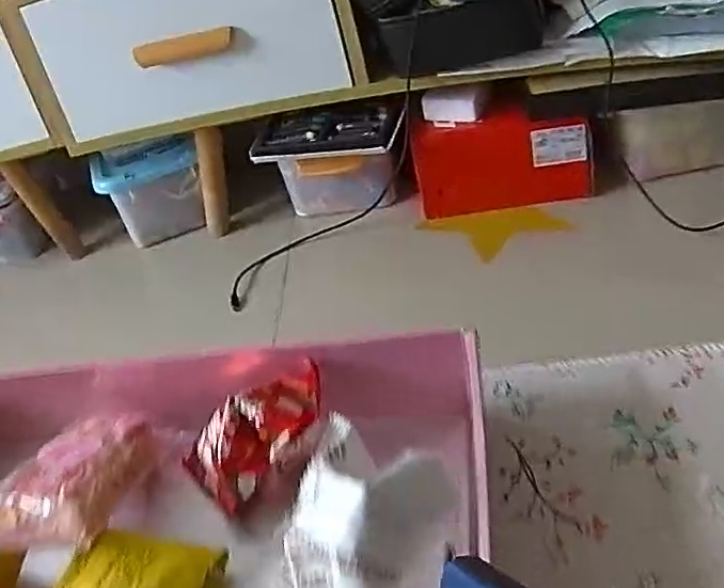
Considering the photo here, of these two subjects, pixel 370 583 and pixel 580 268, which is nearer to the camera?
pixel 370 583

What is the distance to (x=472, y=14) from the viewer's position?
2.781 feet

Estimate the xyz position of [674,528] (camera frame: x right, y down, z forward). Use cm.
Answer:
(11.8, 8.1, 26.7)

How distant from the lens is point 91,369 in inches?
12.90

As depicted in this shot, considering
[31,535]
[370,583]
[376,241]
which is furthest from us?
[376,241]

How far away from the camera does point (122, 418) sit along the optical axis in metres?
0.33

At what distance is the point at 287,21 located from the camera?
0.87 m

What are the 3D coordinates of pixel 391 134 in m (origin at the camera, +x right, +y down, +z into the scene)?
(0.040, -0.194, 0.965)

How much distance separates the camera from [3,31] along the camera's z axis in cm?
86.6

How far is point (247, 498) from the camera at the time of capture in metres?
0.30

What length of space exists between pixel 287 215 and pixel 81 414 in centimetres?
77.9

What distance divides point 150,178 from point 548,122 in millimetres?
527

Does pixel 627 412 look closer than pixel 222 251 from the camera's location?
Yes

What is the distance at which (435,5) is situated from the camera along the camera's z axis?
84.0 cm

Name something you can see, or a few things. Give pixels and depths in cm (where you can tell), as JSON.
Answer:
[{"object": "red pack", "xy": [257, 431], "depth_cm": 29.6}, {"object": "pink pack", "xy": [81, 479], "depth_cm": 27.3}, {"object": "pink box", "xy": [466, 404]}]

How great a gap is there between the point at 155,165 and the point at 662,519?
2.929 feet

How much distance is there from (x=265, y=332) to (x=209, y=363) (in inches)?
23.49

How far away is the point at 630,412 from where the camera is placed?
315 mm
